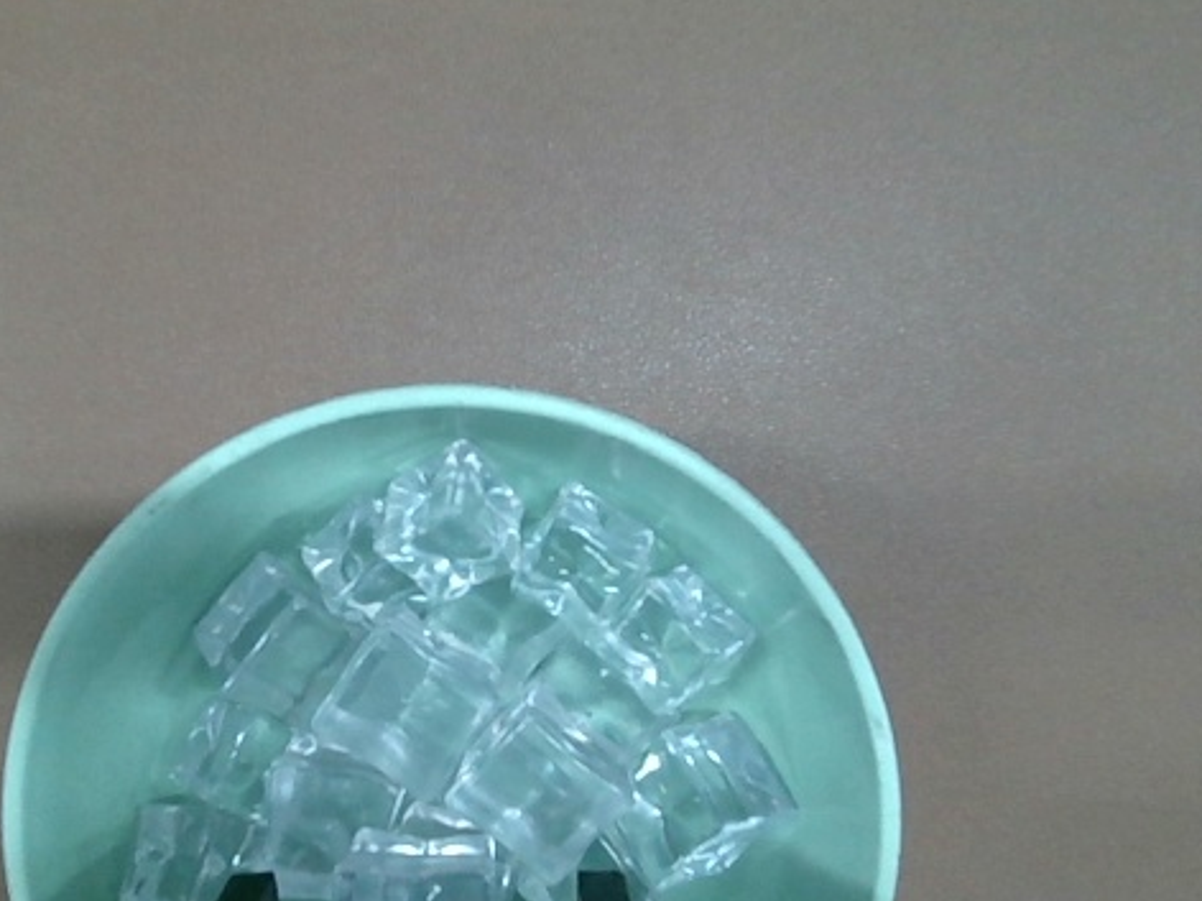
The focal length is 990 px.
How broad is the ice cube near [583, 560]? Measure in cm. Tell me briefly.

A gripper closing on the ice cube near [583, 560] needs an opening of about 1.9 cm.

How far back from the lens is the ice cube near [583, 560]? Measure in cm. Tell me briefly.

The ice cube near [583, 560] is at a depth of 16.5 cm.

